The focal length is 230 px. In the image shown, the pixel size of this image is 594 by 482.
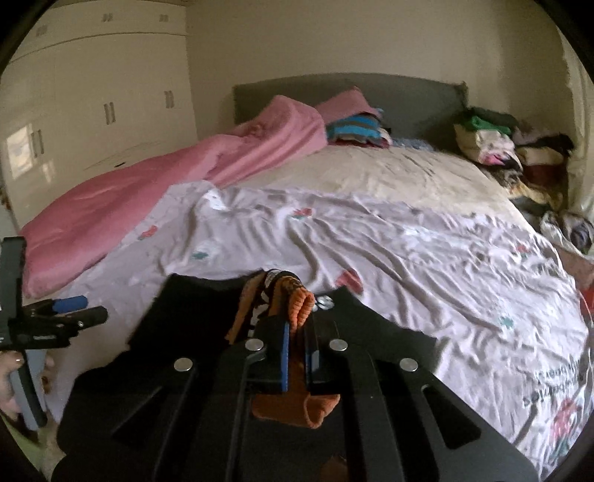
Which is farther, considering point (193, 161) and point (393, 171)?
point (393, 171)

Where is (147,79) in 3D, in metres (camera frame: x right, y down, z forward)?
(-1.528, -1.702, 1.512)

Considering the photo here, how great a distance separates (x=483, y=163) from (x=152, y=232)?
1739 mm

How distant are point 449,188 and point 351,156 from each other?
0.589 m

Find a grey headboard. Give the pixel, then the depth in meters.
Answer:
(414, 108), 1.377 meters

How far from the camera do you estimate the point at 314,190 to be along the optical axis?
682 millimetres

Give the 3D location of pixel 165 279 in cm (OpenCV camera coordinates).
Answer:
(-24.0, 6.6, 36.8)

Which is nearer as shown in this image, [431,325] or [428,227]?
[431,325]

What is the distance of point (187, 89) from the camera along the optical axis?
2.060 m

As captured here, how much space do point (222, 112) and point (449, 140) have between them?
7.463 ft

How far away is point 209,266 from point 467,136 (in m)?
1.726

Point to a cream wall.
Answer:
(334, 37)

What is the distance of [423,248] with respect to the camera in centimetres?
40.2

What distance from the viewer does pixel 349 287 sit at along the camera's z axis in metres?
0.341

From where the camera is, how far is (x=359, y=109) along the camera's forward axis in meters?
1.323

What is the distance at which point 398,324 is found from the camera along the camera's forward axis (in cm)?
27.1

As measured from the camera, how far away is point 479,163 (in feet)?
3.459

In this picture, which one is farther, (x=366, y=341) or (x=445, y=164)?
(x=445, y=164)

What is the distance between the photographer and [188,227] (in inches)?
22.38
